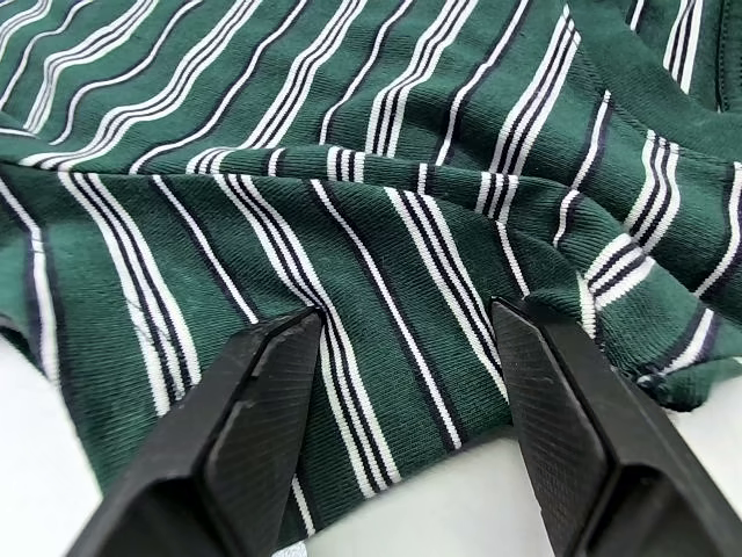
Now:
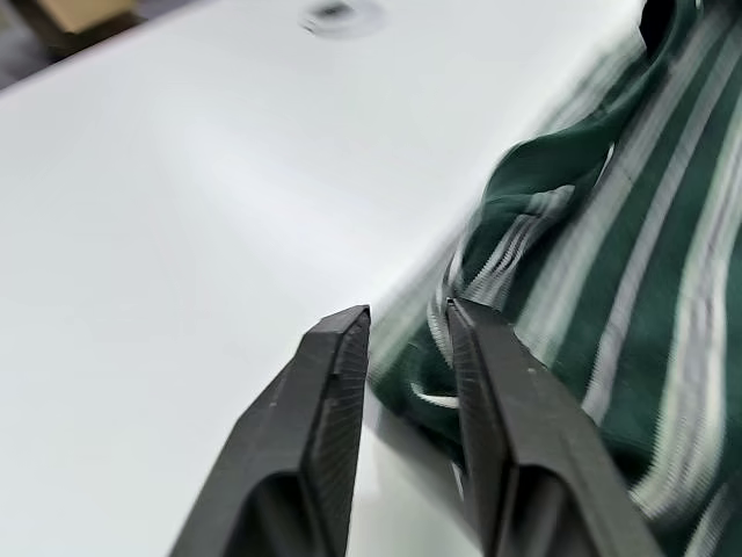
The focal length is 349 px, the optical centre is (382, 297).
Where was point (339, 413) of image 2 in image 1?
on the gripper
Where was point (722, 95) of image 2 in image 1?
out of view
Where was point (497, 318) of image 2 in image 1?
on the gripper
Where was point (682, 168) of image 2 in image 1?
out of view
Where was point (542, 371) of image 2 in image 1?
on the gripper
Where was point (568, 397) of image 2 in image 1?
on the gripper
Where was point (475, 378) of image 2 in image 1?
on the gripper
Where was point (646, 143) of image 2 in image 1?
out of view
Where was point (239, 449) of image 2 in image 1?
on the gripper
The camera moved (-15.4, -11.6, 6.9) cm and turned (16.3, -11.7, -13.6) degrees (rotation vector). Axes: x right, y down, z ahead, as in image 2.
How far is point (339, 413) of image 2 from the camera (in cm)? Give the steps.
Match in image 1: it moves with the camera, so can't triangulate
Estimated depth ≈ 6.6 cm
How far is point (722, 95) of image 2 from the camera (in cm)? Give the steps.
Match in image 1: out of view, so can't triangulate
Estimated depth ≈ 20.1 cm
